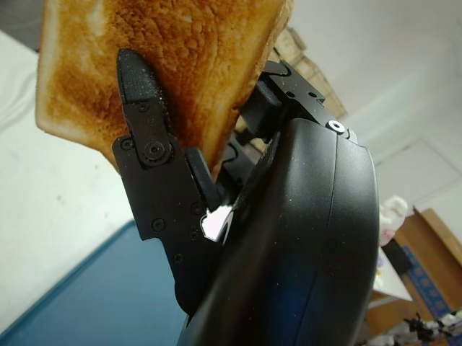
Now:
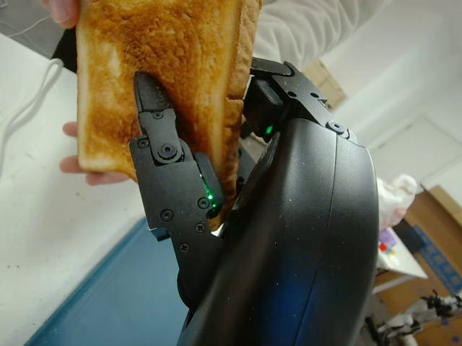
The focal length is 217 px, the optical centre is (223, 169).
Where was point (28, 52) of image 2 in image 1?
[28, 48]
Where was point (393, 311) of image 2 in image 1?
[375, 330]
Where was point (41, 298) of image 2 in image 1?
[10, 299]
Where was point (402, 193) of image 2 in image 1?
[392, 214]
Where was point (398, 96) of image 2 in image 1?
[397, 117]
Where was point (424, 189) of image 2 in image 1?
[415, 212]
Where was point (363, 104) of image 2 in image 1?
[362, 122]
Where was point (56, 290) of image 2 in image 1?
[26, 292]
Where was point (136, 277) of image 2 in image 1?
[108, 286]
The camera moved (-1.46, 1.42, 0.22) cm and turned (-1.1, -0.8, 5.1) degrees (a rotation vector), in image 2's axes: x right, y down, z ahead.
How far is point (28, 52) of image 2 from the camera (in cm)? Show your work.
In image 1: (28, 48)
Lens distortion: too large to triangulate
Depth ≈ 34.7 cm
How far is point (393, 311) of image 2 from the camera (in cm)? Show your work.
In image 1: (375, 330)
Lens distortion: too large to triangulate
Depth ≈ 287.0 cm
